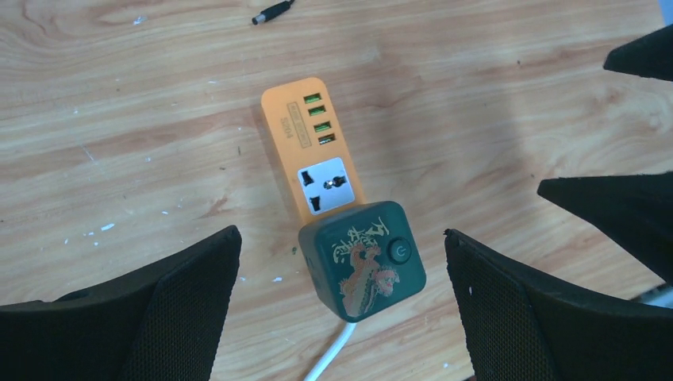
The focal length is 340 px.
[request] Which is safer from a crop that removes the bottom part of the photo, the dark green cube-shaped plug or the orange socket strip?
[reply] the orange socket strip
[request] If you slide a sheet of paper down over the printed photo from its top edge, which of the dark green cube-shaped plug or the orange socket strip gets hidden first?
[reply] the orange socket strip
